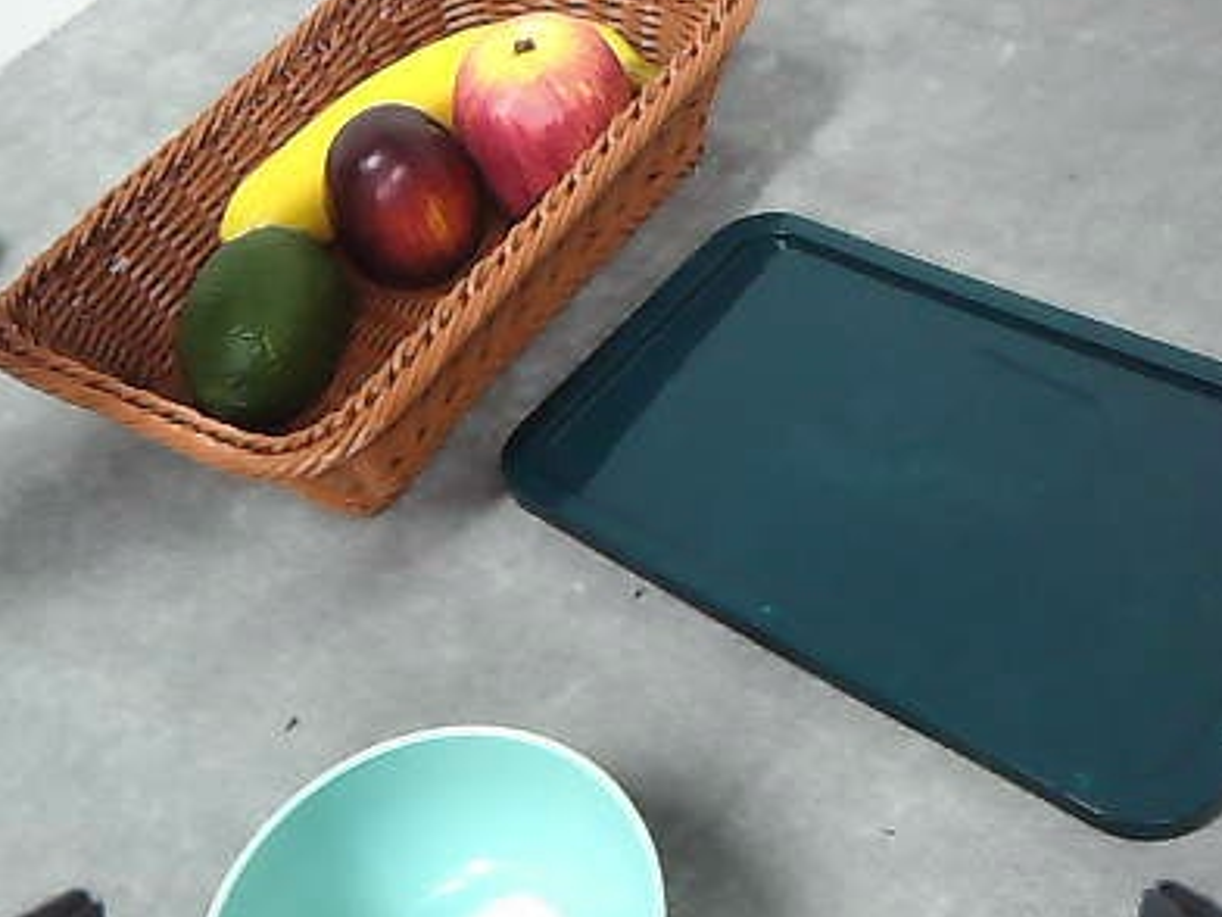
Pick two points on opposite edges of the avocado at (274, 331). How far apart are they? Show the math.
Actual span ≈ 5.6 cm
Edge pixels: (188, 296), (338, 357)
Span in the image = sqrt((338 - 188)^2 + (357 - 296)^2) = 162 px
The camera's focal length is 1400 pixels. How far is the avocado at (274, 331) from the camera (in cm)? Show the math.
Depth = focal length * actual span / span in the image = 1400 * 5.6 / 162 = 48.4 cm
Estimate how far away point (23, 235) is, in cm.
67.7
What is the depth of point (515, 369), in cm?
54.0
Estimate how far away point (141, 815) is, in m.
0.455
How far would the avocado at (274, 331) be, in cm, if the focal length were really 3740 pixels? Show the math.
Depth = focal length * actual span / span in the image = 3740 * 5.6 / 162 = 129.3 cm
